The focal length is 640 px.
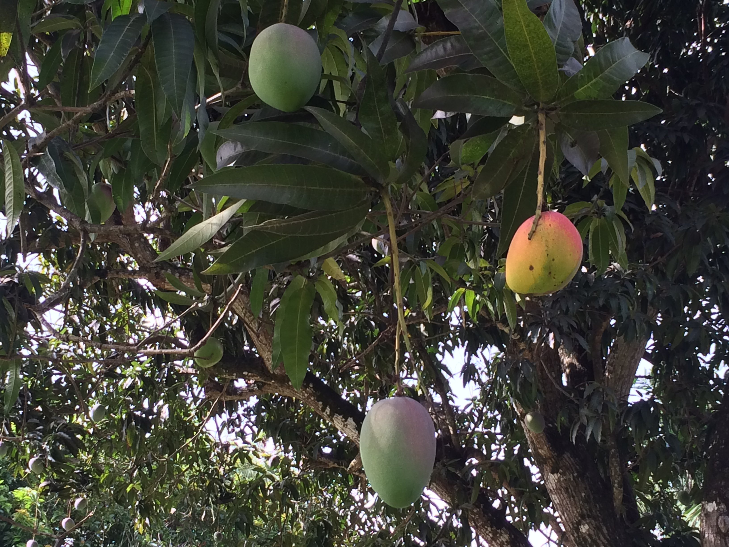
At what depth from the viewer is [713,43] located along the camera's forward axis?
11.6ft

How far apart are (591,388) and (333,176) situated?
8.80 ft

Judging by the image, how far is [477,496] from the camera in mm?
3459

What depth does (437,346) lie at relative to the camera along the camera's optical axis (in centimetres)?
394

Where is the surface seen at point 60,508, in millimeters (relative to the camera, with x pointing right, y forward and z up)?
(-3333, 6973, -2579)

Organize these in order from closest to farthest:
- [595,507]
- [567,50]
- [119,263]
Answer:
[567,50], [595,507], [119,263]

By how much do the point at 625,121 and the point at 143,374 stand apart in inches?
149

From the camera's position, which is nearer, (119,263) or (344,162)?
(344,162)

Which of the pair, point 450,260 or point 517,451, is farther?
point 517,451

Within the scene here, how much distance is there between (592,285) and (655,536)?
62.0 inches

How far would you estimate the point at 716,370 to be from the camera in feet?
11.8

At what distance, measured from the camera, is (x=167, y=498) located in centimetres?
446

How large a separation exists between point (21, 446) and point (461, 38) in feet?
12.4

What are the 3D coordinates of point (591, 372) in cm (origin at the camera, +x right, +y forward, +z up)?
(138, 385, -60)

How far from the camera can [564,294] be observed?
117 inches

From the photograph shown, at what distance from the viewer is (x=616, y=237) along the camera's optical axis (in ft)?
6.44

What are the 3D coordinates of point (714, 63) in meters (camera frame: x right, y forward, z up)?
(1.87, 3.41, 1.12)

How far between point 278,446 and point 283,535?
2.10 ft

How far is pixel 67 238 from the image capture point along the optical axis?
3389 mm

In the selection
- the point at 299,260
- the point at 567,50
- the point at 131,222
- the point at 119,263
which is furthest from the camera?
the point at 119,263

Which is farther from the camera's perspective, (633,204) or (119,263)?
(119,263)

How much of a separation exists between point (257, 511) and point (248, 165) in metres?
4.05

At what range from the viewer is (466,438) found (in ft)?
13.4
